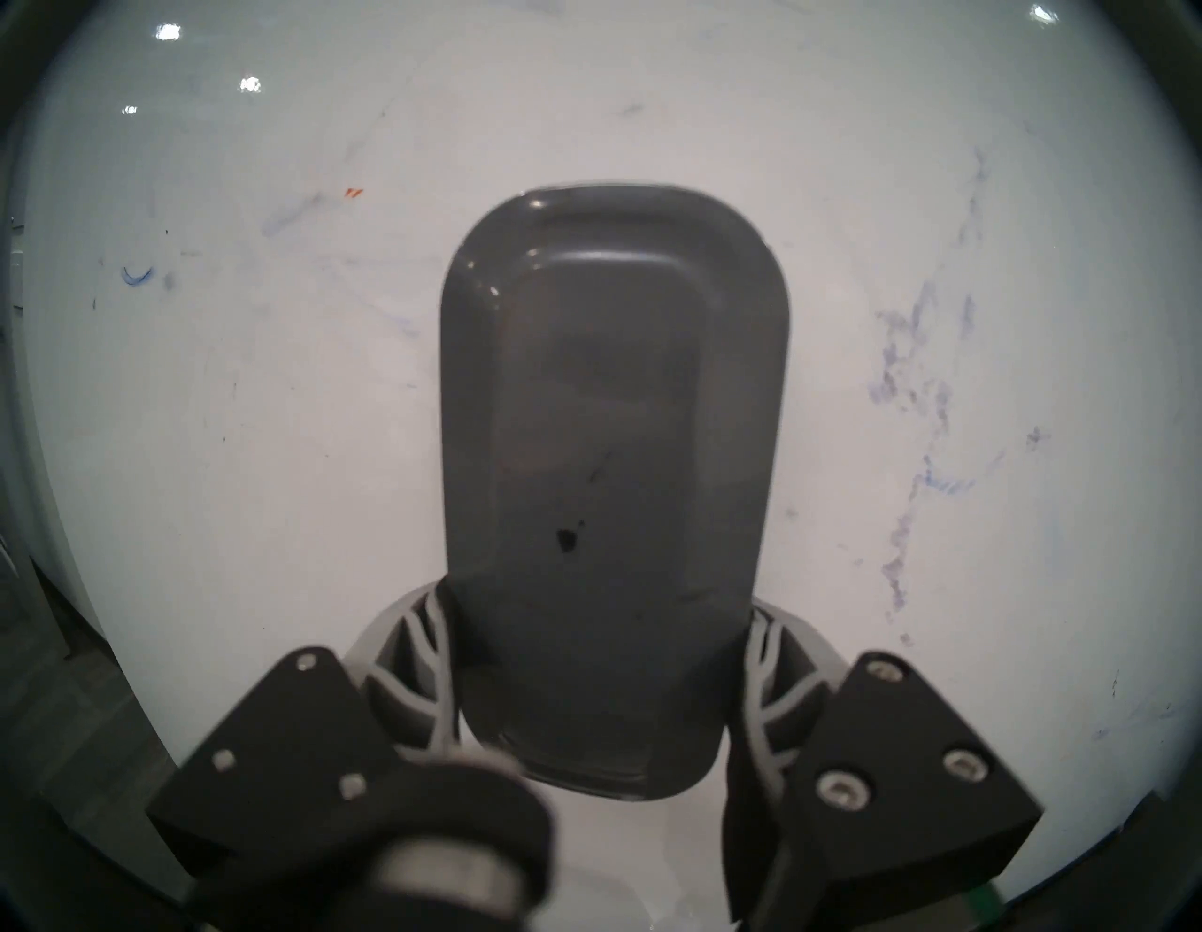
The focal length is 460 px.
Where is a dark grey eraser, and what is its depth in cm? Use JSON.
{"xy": [611, 482], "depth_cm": 7.6}
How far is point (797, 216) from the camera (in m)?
0.079
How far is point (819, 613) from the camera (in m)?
0.106
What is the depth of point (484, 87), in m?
0.082
